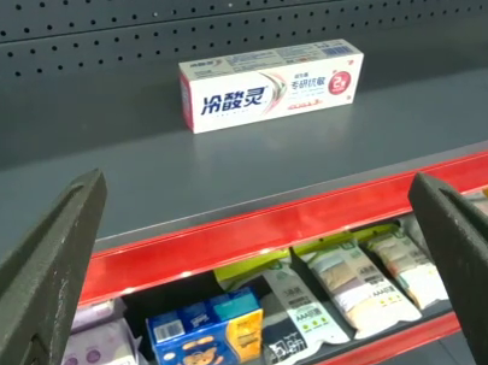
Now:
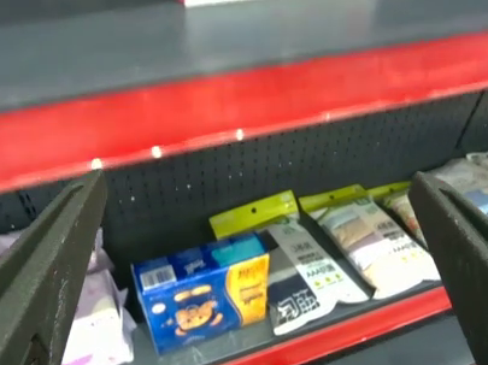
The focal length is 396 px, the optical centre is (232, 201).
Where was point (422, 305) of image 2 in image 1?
[398, 342]
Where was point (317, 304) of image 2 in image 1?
[305, 345]
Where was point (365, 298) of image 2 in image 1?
[347, 339]
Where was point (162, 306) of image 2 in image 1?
[172, 354]
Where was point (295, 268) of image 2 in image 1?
[286, 312]
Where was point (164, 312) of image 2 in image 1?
[174, 359]
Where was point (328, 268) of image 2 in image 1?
[315, 311]
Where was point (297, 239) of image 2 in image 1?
[288, 284]
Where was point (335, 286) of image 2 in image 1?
[321, 328]
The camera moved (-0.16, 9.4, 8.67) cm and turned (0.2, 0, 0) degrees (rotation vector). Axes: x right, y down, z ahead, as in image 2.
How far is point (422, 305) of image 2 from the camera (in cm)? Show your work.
Same point in image 1: (398, 342)
Lens distortion: small
Without the rotation = (398, 342) rotated by (-0.2, 0, 0) degrees = (398, 344)
Shift in y = 344 − 305 = 39 px
Pixels from centre = 344 − 201 = 143 px
Depth = (focal length × move down − pixels from centre × move ahead) / shift = (396 × 9.4 − 143 × 8.67) / 39 = (3722.4 − 1239.81) / 39 = 2482.59 / 39 = 63.7 cm
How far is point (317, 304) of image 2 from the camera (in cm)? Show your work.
Same point in image 1: (305, 345)
Lens distortion: small
Without the rotation = (305, 345) rotated by (-0.2, 0, 0) degrees = (305, 347)
Shift in y = 347 − 304 = 43 px
Pixels from centre = 347 − 201 = 146 px
Depth = (focal length × move down − pixels from centre × move ahead) / shift = (396 × 9.4 − 146 × 8.67) / 43 = (3722.4 − 1265.82) / 43 = 2456.58 / 43 = 57.1 cm
